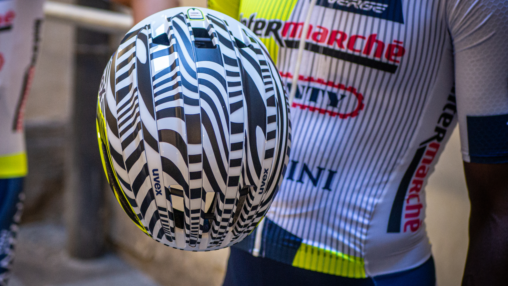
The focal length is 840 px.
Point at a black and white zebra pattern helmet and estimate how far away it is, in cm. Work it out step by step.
Location: (193, 127)
Opposite edges: (182, 7), (204, 250)
Size in pixels = sqrt((204 - 182)**2 + (250 - 7)**2) = 244 px
True size ~ 29.7 cm
Distance = focal length * true size / size in pixels = 840 * 29.7 / 244 = 102.2 cm
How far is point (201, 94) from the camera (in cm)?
99.9
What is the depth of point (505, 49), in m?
1.033
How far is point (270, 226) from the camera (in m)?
1.153
